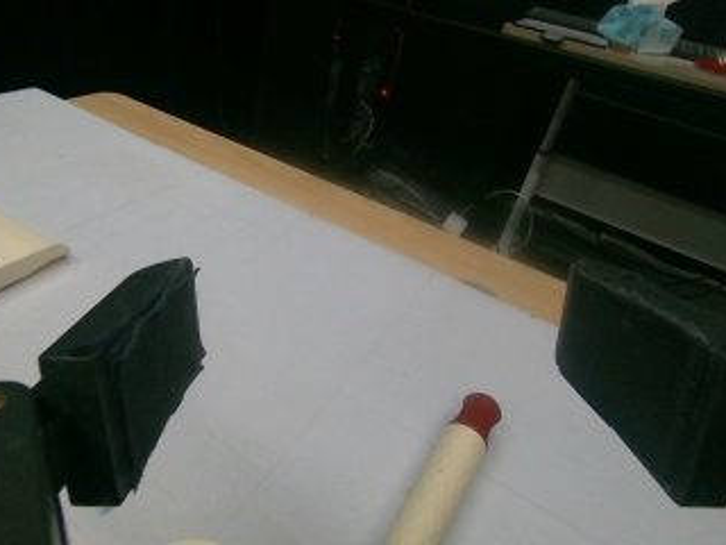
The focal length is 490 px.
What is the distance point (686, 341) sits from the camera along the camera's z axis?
0.239ft

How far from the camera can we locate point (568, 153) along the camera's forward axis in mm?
1540

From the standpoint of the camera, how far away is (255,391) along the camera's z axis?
0.273 meters

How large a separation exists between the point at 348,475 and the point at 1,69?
1.323 m

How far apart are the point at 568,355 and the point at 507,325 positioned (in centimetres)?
26.6

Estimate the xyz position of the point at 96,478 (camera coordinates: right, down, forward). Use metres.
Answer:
(-0.038, 0.029, 0.067)

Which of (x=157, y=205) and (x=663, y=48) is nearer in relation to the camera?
(x=157, y=205)

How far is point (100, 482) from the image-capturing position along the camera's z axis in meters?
0.067

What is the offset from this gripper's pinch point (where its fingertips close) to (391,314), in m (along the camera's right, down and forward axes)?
(0.016, 0.021, 0.233)

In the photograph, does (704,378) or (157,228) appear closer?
(704,378)

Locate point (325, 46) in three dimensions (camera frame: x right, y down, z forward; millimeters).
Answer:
(-109, -649, 1410)

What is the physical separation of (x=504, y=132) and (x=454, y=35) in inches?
26.50

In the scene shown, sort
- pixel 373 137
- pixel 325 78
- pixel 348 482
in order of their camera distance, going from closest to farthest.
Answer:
pixel 348 482 < pixel 325 78 < pixel 373 137

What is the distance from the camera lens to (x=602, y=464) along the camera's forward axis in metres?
0.277

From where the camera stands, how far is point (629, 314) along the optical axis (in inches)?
3.29

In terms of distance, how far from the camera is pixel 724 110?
0.871m

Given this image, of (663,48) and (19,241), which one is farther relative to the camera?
(663,48)

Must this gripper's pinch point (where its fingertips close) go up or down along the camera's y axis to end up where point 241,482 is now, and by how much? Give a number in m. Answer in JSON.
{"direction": "down", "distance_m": 0.091}

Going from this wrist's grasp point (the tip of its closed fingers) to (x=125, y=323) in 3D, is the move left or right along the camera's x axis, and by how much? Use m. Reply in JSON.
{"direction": "left", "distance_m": 0.039}

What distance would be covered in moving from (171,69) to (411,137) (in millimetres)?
919

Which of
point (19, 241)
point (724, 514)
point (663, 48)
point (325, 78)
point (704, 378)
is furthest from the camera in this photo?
point (325, 78)

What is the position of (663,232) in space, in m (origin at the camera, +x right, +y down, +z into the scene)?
(0.901, -0.119, 1.519)

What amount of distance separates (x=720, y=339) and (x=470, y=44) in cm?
106.4

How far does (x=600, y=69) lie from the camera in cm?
93.4

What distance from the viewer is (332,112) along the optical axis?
1.752 meters

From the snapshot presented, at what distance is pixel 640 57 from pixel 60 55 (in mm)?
1352

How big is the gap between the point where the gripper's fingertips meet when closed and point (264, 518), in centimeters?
15.4
